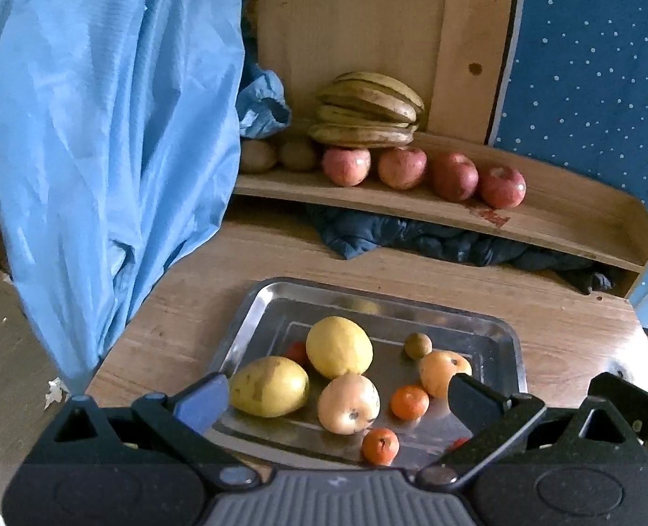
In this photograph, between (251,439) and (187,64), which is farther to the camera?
(187,64)

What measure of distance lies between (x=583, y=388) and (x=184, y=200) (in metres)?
0.518

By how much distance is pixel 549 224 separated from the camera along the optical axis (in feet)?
1.374

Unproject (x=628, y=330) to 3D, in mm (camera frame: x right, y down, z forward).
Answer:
(443, 87, 347)

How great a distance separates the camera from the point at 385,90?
1.329 feet

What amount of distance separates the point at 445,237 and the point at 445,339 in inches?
6.09

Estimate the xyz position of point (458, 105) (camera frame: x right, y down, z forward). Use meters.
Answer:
(0.186, -0.228, 0.426)

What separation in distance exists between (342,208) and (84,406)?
41.3 centimetres

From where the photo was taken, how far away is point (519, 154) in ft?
1.423

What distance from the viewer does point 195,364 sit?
0.315m

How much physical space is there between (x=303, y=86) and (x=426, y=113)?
0.184 meters

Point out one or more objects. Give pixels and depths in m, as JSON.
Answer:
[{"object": "pale apple", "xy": [349, 403], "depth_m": 0.249}, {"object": "steel tray", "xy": [261, 308], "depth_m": 0.372}, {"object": "mandarin", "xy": [409, 402], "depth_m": 0.268}]

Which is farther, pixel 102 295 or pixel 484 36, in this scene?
pixel 484 36

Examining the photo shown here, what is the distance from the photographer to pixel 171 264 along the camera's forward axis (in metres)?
0.429

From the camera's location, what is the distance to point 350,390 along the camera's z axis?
9.98 inches

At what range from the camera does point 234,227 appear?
497 millimetres

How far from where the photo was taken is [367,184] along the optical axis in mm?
466
